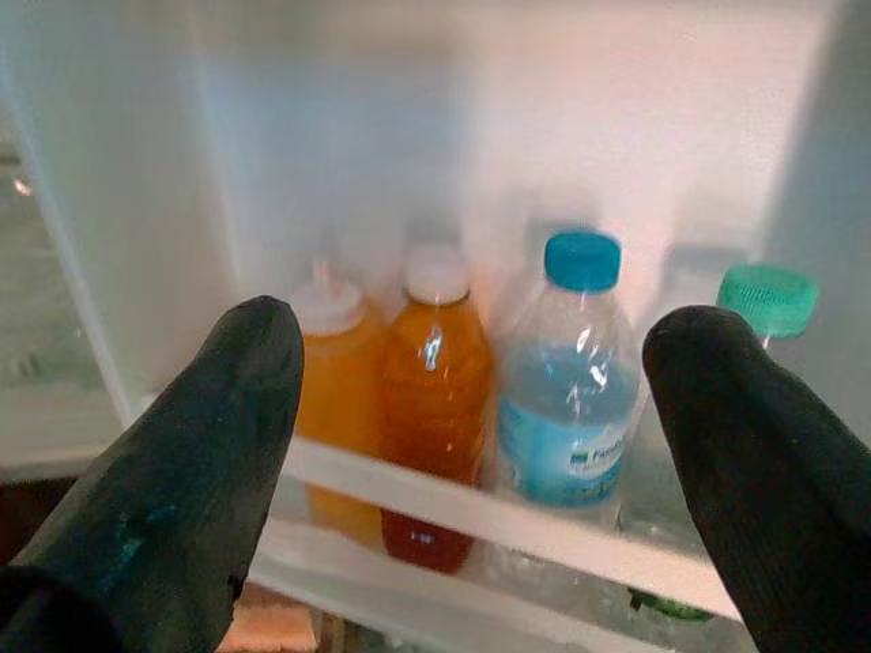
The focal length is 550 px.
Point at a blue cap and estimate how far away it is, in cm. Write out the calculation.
Position in the image: (581, 259)
Opposite edges: (545, 261), (619, 261)
Apparent size = 619 − 545 = 74 px
Actual size ≈ 2.8 cm
Distance = focal length × actual size / apparent size = 550 × 2.8 / 74 = 20.8 cm
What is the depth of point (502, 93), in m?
0.22
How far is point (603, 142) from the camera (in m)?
0.22
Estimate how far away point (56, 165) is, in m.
0.23
